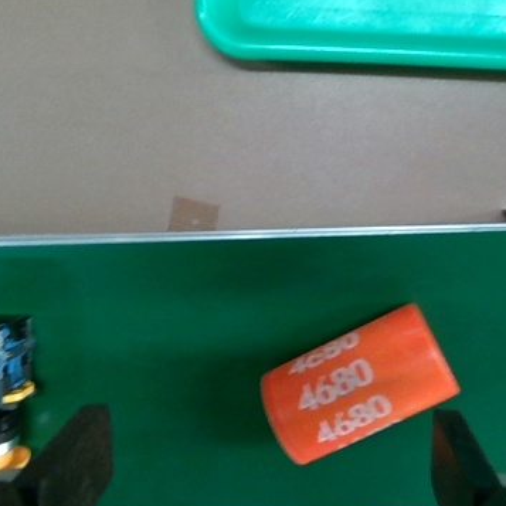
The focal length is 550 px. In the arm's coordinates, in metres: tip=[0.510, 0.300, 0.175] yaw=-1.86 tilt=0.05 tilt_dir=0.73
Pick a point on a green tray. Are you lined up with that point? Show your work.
Green tray: pixel (423, 30)
Where the gripper would land: (298, 323)
Offset right in the image ≈ 0.072 m
Offset up in the image ≈ 0.157 m
Image right, in the arm's axes = (cos(yaw), sin(yaw)) = (cos(-1.86), sin(-1.86)) = (-0.285, -0.958)
Image up, in the arm's axes = (-sin(yaw), cos(yaw)) = (0.958, -0.285)
Move = offset right · image right + offset up · image up = 0.072 · (-0.285, -0.958) + 0.157 · (0.958, -0.285) = (0.130, -0.114) m
Target = tip + move = (0.510, 0.300) + (0.130, -0.114) = (0.640, 0.186) m
Distance to move = √(0.130² + (-0.114)²) = 0.173 m
Lined up (within 0.02 m)? 0.173 ≥ 0.02, so no
